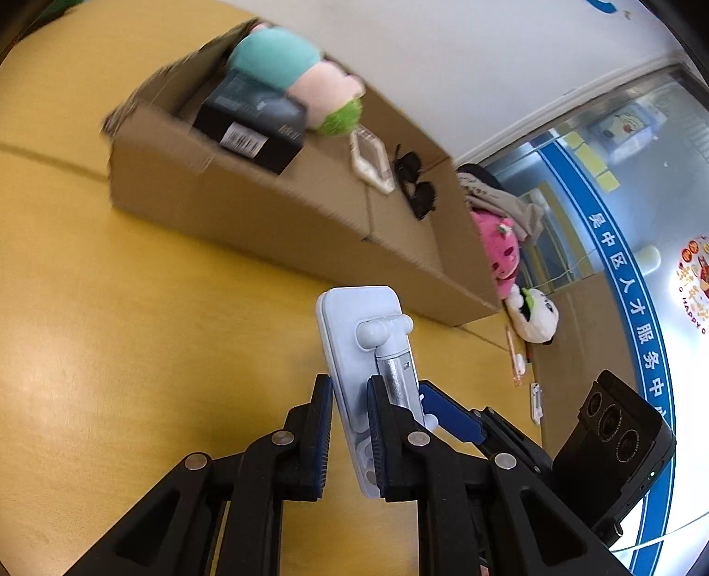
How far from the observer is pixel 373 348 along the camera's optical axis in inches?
5.05

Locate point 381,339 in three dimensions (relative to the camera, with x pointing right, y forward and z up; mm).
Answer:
(12, 124, -23)

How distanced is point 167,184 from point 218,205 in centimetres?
3.4

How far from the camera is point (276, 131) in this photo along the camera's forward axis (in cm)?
20.8

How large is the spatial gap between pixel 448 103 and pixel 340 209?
2.677 feet

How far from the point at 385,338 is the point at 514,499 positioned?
0.087 m

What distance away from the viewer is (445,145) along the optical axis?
37.79 inches

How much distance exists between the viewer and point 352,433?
0.114 metres

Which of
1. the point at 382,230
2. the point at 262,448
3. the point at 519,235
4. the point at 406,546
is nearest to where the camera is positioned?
the point at 262,448

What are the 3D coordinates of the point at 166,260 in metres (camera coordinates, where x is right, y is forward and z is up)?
(-0.125, 0.159, 0.021)

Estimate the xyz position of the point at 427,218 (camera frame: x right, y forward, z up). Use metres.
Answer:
(0.130, 0.484, 0.124)

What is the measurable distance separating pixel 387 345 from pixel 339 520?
0.154 m

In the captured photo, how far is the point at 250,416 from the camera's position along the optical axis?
0.158 meters

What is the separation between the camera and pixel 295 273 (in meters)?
0.233

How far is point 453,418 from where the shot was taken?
14.8 cm

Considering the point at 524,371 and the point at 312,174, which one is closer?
the point at 312,174

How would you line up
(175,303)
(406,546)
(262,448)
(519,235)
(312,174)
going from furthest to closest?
(519,235), (312,174), (406,546), (175,303), (262,448)

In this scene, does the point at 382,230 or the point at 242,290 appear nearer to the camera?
the point at 242,290

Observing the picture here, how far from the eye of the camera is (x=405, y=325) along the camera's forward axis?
0.439 ft

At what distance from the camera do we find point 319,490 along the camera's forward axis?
6.0 cm

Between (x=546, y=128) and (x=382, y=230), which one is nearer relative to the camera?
(x=382, y=230)

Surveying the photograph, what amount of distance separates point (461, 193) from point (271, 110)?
0.358 m

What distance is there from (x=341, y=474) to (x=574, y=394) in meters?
0.780
